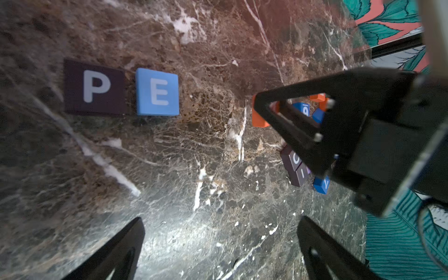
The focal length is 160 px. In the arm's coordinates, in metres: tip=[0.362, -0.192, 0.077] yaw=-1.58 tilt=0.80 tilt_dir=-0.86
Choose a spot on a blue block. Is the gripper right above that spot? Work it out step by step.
Blue block: at (156, 84)
Spot straight below the gripper: (178, 196)
Offset right in the picture ≈ -0.026 m
Offset up in the picture ≈ 0.087 m
Picture right, in the arm's axes = (cos(yaw), sin(yaw)) = (cos(-1.58), sin(-1.58)) = (-0.009, -1.000)
Picture up, in the arm's axes = (-sin(yaw), cos(yaw)) = (1.000, -0.009)
Move = offset right × picture right + offset up × picture up = -0.026 × (-0.009, -1.000) + 0.087 × (1.000, -0.009) = (0.087, 0.025) m
Goal = tip + move = (0.362, -0.192) + (0.087, 0.025) = (0.449, -0.167) m
Length of the move = √(0.087² + 0.025²) = 0.091 m
Lined up (within 0.02 m)? 0.091 ≥ 0.02, so no
